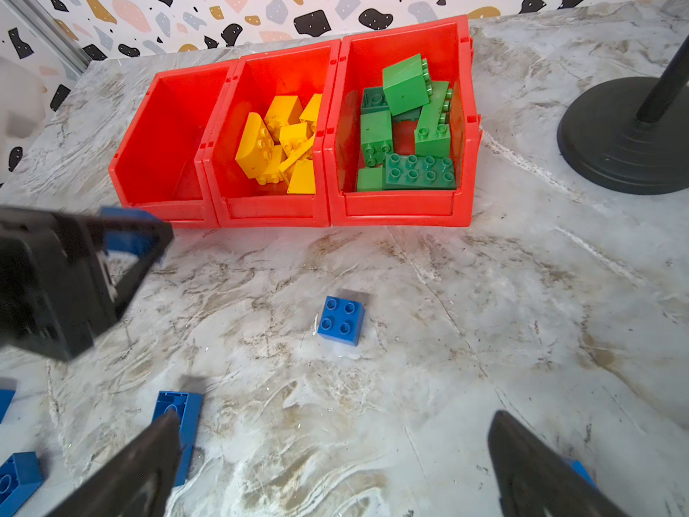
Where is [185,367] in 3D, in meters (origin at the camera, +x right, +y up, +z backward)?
(-0.153, -0.098, -0.300)

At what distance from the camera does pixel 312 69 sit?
0.341 metres

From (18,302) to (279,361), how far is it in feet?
0.587

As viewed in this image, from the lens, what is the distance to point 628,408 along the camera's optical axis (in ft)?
0.703

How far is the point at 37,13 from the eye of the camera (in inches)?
21.74

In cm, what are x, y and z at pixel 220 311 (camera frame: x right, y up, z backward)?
(-12.6, -5.0, -31.5)

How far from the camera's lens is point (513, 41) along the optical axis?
366mm

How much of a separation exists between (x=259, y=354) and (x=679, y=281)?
0.332m

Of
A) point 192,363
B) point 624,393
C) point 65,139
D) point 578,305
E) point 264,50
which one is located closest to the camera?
point 624,393

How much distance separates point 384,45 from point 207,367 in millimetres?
340

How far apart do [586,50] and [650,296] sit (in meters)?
0.257

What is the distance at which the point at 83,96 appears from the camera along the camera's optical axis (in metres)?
0.565

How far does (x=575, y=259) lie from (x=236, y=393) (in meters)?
0.302

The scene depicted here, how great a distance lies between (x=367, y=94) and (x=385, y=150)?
3.12 inches

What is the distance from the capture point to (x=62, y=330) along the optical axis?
0.150m

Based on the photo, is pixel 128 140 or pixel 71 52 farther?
pixel 71 52

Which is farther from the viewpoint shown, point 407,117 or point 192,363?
point 407,117

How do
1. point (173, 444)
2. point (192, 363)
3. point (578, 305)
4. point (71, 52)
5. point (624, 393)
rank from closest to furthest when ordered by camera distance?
point (173, 444), point (624, 393), point (578, 305), point (192, 363), point (71, 52)

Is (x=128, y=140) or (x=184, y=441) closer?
(x=184, y=441)

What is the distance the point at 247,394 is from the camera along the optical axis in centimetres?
27.6

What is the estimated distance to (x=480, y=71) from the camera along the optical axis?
1.179ft

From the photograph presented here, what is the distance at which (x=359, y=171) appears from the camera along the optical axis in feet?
1.039

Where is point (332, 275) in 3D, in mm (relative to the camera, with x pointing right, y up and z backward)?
(-12, -15, -302)
